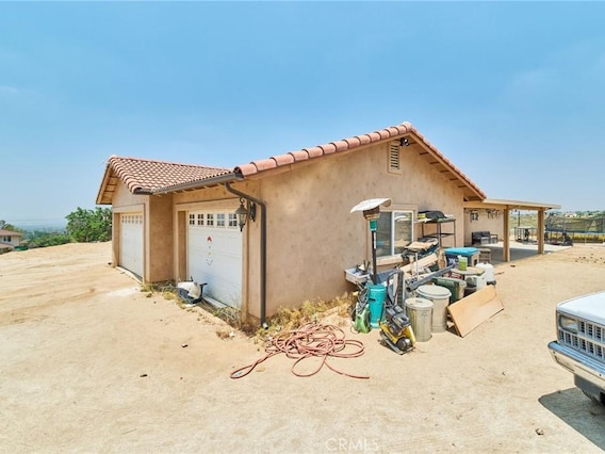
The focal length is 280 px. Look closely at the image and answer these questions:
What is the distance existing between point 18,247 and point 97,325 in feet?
134

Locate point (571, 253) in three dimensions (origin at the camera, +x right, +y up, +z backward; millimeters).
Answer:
(16548, -1589, -16328)

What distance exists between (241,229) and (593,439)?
6221 millimetres

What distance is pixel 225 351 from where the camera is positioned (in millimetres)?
5238

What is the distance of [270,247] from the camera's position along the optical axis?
613 centimetres

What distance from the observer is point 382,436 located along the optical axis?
115 inches

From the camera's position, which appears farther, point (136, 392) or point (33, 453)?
point (136, 392)

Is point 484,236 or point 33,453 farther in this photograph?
point 484,236

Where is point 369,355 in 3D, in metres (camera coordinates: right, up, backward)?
(1.15, -2.21, -4.75)

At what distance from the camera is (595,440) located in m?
2.64

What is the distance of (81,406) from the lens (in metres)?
3.81

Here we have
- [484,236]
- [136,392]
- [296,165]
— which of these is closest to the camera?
[136,392]

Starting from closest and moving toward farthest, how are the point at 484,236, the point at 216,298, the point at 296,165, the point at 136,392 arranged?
1. the point at 136,392
2. the point at 296,165
3. the point at 216,298
4. the point at 484,236

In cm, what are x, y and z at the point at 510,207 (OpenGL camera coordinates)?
(1072, 103, -1382)

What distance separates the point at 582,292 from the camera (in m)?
7.89

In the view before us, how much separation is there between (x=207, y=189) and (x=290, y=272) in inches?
146

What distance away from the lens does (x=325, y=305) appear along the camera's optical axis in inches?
267

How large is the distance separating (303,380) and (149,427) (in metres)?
1.94

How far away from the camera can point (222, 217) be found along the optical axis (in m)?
7.85

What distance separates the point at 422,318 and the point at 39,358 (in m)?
6.98

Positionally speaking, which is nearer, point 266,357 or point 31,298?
point 266,357

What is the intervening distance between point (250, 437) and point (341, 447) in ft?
3.21

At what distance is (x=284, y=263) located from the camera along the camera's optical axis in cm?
636
